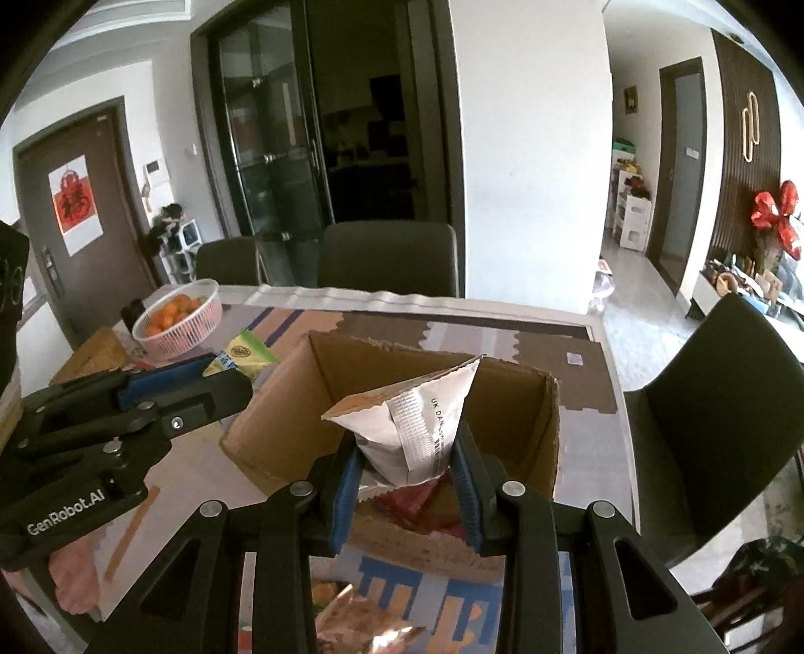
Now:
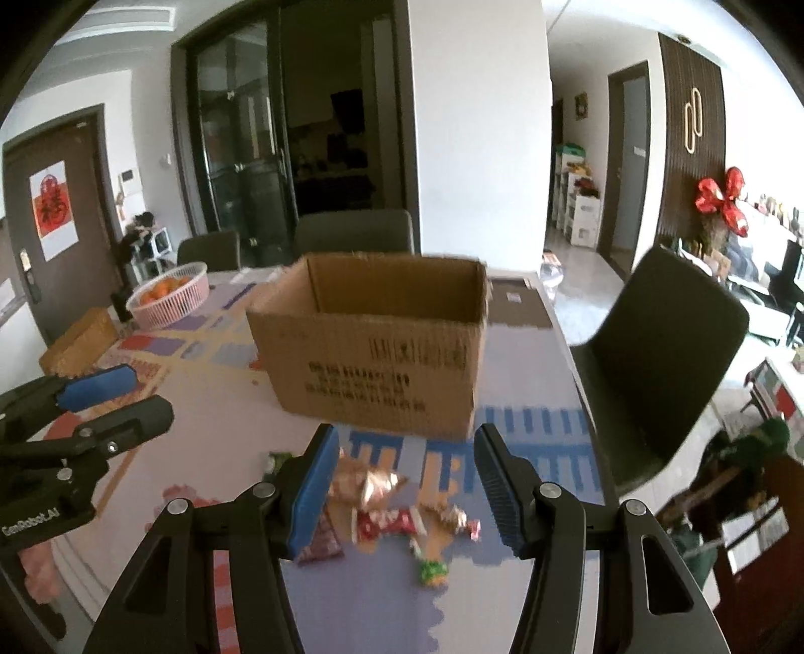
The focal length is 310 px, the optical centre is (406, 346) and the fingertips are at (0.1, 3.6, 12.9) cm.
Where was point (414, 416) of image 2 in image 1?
[438, 549]
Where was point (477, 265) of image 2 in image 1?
[545, 379]
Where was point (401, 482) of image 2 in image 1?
[411, 632]
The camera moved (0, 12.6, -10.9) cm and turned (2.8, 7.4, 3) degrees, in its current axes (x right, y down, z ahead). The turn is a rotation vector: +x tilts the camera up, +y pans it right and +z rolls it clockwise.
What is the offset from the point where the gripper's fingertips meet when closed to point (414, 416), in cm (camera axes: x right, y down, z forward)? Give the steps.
Same point in image 1: (438, 549)
Lens distortion: too large to triangulate
Depth by eye: about 31.5 cm
Right of the camera = (x - centre x) * depth / focal length = (414 - 406) * 31.5 / 310 = 0.8 cm
Down from the camera = (y - centre y) * depth / focal length = (416 - 346) * 31.5 / 310 = 7.1 cm
From the fingertips = (right, down, depth) - fingertips = (0.8, 7.1, 31.5) - (0.1, 3.6, 12.9) = (0.7, 3.5, 18.6) cm
Between the fingers? no
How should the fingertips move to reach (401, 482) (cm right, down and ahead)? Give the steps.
Same point in image 1: (411, 632)
Lens distortion: too large to triangulate
Depth by eye: about 28.1 cm
Right of the camera: about -0.5 cm
Down from the camera: about 13.2 cm
From the fingertips = (right, down, depth) - fingertips = (-0.5, 13.2, 28.1) - (0.1, 3.6, 12.9) = (-0.6, 9.6, 15.2) cm
Between the fingers? no
